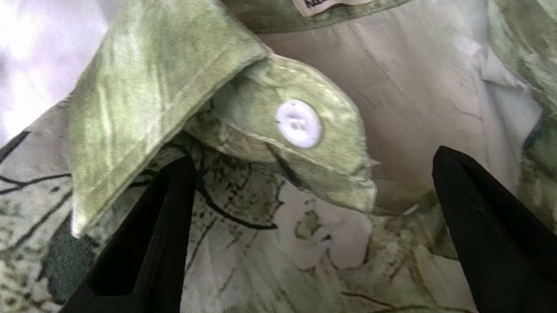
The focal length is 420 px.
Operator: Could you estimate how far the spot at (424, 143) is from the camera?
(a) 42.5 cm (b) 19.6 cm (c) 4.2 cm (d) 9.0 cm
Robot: b
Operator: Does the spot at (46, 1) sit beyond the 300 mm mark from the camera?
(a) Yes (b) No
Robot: b
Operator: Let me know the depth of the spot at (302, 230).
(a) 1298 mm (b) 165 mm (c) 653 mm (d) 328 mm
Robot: b
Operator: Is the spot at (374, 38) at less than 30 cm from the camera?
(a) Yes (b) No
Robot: a
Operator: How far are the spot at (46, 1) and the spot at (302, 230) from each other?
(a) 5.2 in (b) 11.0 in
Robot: a
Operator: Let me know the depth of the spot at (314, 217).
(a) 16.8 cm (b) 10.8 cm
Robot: a
